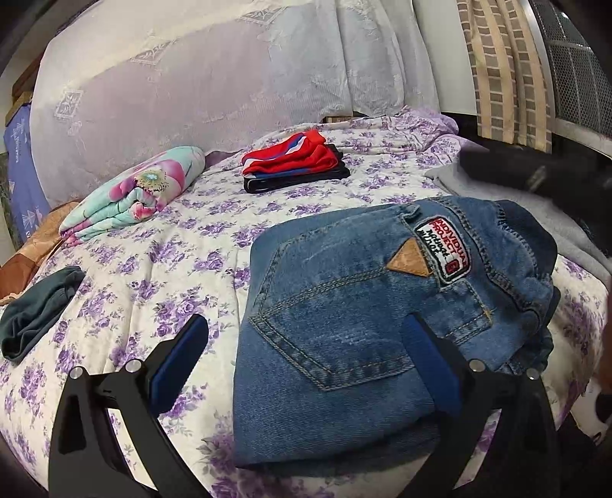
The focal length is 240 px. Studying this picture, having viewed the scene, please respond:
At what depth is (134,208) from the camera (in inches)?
17.44

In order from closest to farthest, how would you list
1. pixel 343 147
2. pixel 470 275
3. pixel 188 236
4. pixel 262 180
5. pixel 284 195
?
pixel 470 275, pixel 188 236, pixel 284 195, pixel 262 180, pixel 343 147

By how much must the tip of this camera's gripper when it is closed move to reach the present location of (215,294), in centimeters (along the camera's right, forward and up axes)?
(-9.2, 10.4, -1.0)

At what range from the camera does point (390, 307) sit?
11.5 cm

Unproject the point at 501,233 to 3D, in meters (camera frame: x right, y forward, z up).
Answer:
(0.136, 0.119, 0.012)

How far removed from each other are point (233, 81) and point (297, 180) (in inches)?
21.47

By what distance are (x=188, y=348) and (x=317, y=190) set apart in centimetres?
40.0

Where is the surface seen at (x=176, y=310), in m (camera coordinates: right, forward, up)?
(-0.134, 0.219, -0.062)

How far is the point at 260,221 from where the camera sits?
0.375 m

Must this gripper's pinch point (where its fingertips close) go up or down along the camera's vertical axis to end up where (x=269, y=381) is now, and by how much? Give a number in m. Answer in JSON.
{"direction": "down", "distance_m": 0.029}

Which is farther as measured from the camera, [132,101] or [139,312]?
[132,101]

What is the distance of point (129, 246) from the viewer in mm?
341

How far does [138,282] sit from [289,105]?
764mm

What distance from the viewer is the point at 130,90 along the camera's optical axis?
56.9 cm

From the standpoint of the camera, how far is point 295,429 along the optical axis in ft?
0.261

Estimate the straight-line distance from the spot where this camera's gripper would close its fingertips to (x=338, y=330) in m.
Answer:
0.025

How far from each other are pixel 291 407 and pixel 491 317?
0.370 ft

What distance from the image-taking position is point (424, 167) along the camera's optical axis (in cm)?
54.2

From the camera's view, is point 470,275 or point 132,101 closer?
point 470,275

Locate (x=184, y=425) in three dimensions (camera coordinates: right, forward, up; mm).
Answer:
(-81, 113, -119)

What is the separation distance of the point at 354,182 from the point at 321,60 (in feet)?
1.881

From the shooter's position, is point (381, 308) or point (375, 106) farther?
point (375, 106)

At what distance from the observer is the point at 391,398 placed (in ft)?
0.272

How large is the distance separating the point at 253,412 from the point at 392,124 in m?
0.947

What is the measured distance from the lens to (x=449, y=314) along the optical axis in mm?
105

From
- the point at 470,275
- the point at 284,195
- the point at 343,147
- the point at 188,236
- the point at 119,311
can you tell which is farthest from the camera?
the point at 343,147

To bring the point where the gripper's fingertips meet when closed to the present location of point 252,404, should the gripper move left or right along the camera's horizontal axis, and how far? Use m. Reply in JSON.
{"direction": "left", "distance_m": 0.024}
